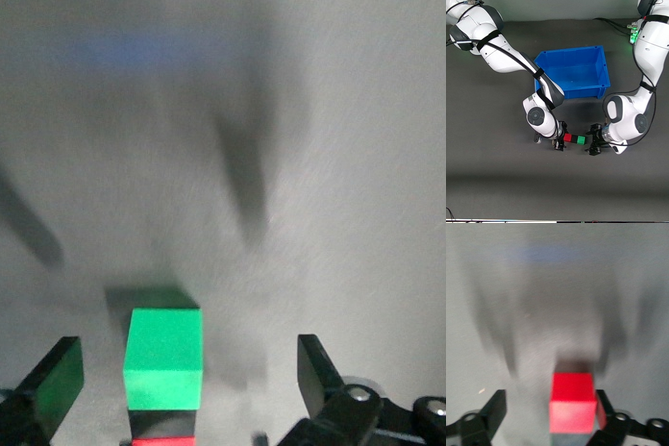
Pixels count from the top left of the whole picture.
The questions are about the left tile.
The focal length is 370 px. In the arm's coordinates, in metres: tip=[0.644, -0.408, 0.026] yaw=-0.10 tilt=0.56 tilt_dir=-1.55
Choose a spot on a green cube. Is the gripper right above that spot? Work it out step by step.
Green cube: at (164, 370)
Where the gripper would land: (191, 360)
Error right in the image ≈ -0.011 m
Error up in the image ≈ 0.009 m, ignoring height (the point only appears below the landing spot because of the viewpoint)
Image right, in the arm's axes = (cos(yaw), sin(yaw)) = (cos(-0.10), sin(-0.10)) = (0.995, -0.100)
Image up, in the arm's axes = (-sin(yaw), cos(yaw)) = (0.100, 0.995)
Move = error right * image right + error up * image up = -0.011 * (0.995, -0.100) + 0.009 * (0.100, 0.995) = (-0.010, 0.010) m
Target = tip + move = (0.644, -0.408) + (-0.010, 0.010) = (0.634, -0.398) m
Length of the move = sqrt((-0.010)^2 + 0.010^2) = 0.014 m
Lined up (within 0.02 m)? 0.014 < 0.02, so yes
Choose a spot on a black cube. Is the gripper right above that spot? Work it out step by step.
Black cube: at (161, 425)
Where the gripper would land: (191, 360)
Error right in the image ≈ -0.017 m
Error up in the image ≈ -0.042 m
Image right, in the arm's axes = (cos(yaw), sin(yaw)) = (cos(-0.10), sin(-0.10)) = (0.995, -0.100)
Image up, in the arm's axes = (-sin(yaw), cos(yaw)) = (0.100, 0.995)
Move = error right * image right + error up * image up = -0.017 * (0.995, -0.100) + (-0.042) * (0.100, 0.995) = (-0.021, -0.040) m
Target = tip + move = (0.644, -0.408) + (-0.021, -0.040) = (0.623, -0.448) m
Length of the move = sqrt((-0.021)^2 + (-0.040)^2) = 0.045 m
Lined up (within 0.02 m)? 0.045 >= 0.02, so no
